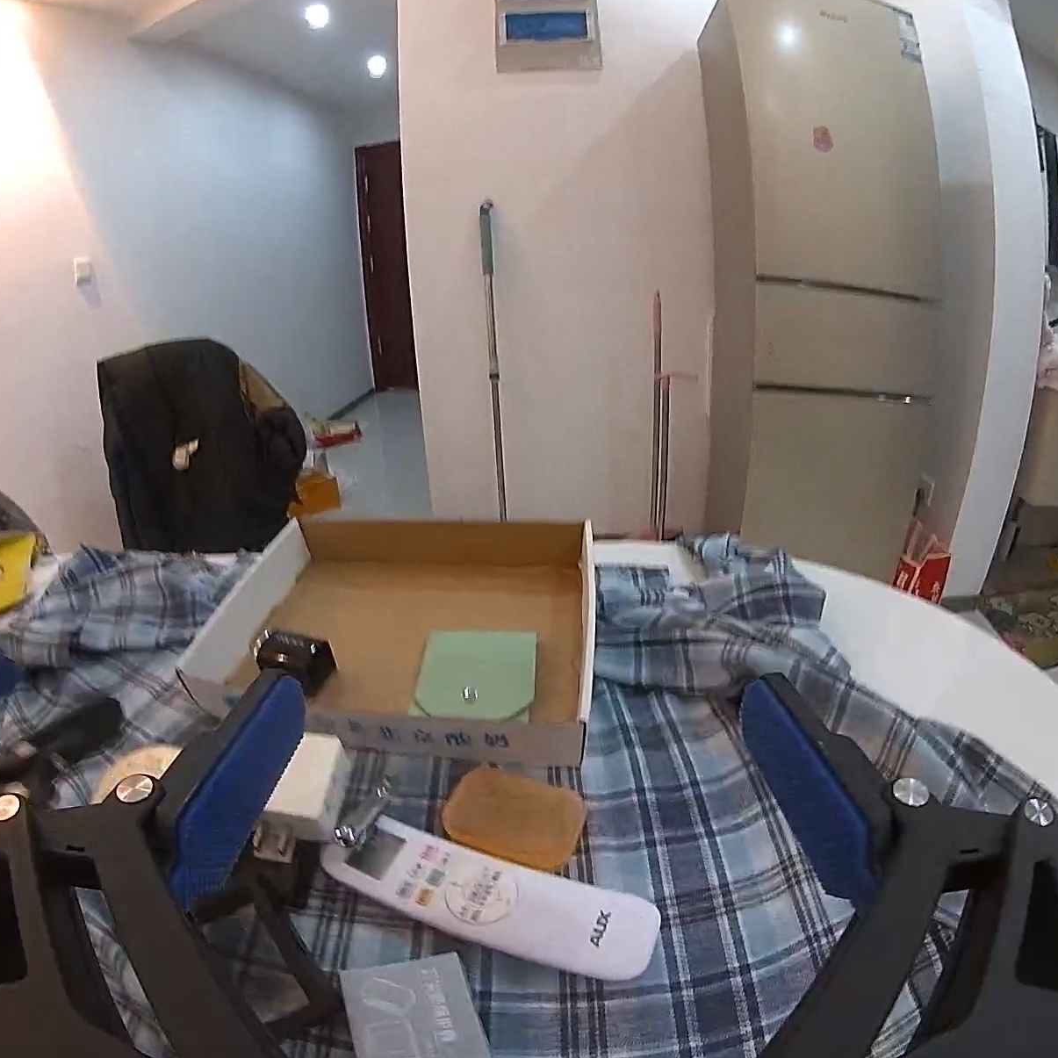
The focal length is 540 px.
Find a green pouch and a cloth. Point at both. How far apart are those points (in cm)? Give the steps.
Green pouch: at (478, 673), depth ≈ 31.2 cm
Cloth: at (741, 814), depth ≈ 21.8 cm
Offset in the image plane ≈ 14.2 cm
Depth offset = 31.2 - 21.8 = 9.4 cm
Distance = sqrt(offset in the image plane^2 + depth offset^2) = sqrt(14.2^2 + 9.4^2) = 17.0 cm
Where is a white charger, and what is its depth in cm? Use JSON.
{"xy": [311, 783], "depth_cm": 20.7}
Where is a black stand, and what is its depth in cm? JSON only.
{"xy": [284, 928], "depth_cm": 15.3}
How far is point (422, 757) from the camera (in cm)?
26.8
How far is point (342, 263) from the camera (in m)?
3.700
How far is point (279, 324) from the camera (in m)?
2.929
